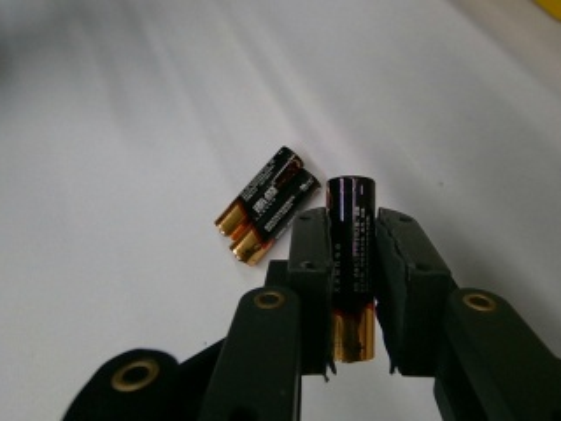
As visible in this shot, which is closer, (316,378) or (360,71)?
(316,378)

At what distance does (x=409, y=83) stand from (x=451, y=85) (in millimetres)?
20

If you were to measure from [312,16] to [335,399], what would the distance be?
0.653 ft

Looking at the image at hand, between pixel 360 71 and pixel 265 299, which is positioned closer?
pixel 265 299

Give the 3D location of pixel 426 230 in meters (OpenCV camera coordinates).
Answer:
(0.062, 0.009, 0.156)

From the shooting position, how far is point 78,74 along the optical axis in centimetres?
27.1

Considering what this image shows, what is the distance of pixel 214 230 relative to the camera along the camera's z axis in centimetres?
19.2

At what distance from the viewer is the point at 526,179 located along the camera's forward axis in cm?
14.9

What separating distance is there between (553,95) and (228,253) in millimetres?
163

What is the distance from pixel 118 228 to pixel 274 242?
9.4 centimetres

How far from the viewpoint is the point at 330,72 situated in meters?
0.201

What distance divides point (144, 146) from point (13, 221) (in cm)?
9.4

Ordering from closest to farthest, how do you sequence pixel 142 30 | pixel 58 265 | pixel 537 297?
pixel 537 297 → pixel 58 265 → pixel 142 30

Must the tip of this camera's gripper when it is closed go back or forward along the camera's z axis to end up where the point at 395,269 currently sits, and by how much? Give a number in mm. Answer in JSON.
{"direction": "back", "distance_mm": 33}

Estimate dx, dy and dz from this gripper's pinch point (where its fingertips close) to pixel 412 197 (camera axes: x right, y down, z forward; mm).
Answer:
(40, -14, 52)

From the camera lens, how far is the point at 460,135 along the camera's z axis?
6.47 inches

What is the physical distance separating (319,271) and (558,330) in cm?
11.3

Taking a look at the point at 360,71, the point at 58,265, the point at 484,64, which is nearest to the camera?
the point at 484,64

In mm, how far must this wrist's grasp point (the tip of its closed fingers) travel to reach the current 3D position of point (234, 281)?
82

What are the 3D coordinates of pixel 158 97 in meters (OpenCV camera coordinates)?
(-0.073, -0.069, 0.238)

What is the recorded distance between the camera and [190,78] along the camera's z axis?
23.4cm

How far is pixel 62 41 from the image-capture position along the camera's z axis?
0.953 ft

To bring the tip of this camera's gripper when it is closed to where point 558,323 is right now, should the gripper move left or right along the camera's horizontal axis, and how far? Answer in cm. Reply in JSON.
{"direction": "right", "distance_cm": 8.2}

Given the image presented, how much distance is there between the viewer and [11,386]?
0.201m

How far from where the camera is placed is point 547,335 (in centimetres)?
12.8

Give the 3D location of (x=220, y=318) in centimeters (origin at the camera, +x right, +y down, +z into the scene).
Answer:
(-2.7, 4.9, 17.5)
